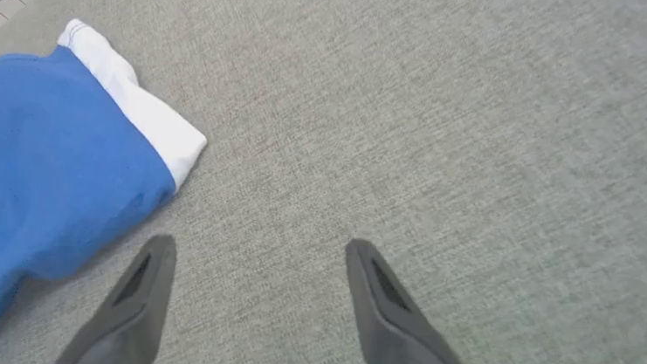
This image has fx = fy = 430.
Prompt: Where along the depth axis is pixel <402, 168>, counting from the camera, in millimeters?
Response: roughly 136 mm

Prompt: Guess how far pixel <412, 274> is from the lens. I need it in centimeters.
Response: roughly 12.3 cm

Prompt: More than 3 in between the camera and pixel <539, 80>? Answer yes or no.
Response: yes

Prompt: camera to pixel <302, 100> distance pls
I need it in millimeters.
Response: roughly 159 mm

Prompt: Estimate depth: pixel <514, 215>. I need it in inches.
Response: roughly 4.8 in

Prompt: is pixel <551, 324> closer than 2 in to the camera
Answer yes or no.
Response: no

